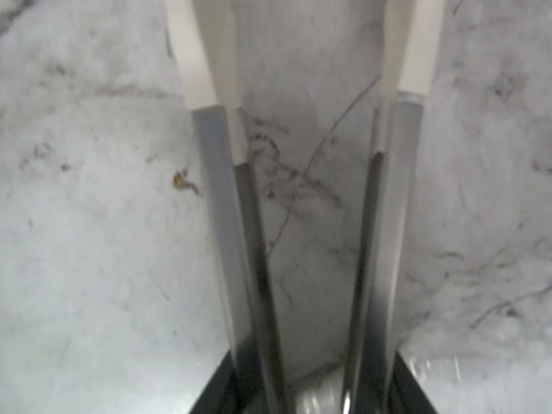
closer to viewer the spot at 58,378 vs the spot at 259,39 - The spot at 259,39
viewer distance to the spot at 229,395 - 3 inches
range the spot at 263,118 to the spot at 106,17 - 2 inches
the spot at 435,394 range from camera - 4 inches
camera range to the spot at 106,17 - 4 inches
